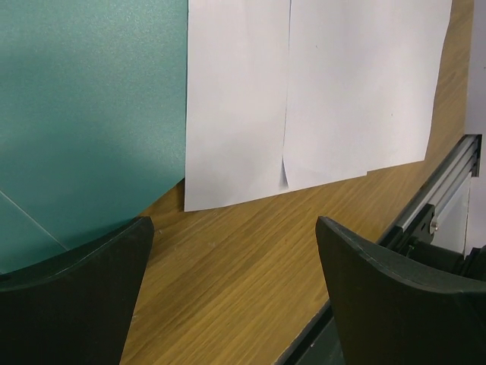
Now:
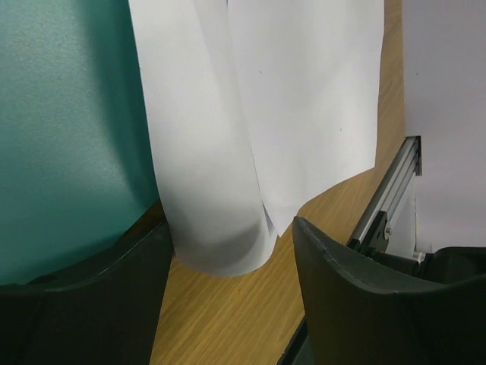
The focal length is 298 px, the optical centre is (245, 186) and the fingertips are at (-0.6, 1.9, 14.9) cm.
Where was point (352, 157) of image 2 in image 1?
[402, 144]
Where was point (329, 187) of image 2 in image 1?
[375, 168]
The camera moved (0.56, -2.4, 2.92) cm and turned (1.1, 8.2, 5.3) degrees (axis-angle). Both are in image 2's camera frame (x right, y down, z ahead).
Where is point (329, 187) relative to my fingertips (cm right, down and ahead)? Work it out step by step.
Match in image 1: (375, 168)
Lens distortion: small
With the camera's turn undone = (375, 168) rotated by (-1.1, -8.2, -5.3) degrees = (325, 165)
Shift in y = 165 - 187 = -22 px
Pixels from centre = 165 - 186 = -21 px
Depth = (focal length × move down - pixels from centre × move ahead) / shift = (298 × (-2.4) - (-21) × 2.92) / (-22) = (-715.2 - (-61.32)) / (-22) = -653.88 / (-22) = 29.7 cm
Right of the camera = (x - centre x) × depth / focal length = (329 - 245) × 29.7 / 298 = 8.4 cm
Down from the camera = (y - centre y) × depth / focal length = (187 - 186) × 29.7 / 298 = 0.1 cm
From the fingertips = (right, down, depth) - fingertips = (8.4, 0.1, 29.7) - (-0.6, 1.9, 14.9) = (9.0, -1.8, 14.8) cm
Would the fingertips close on that exact spot? no
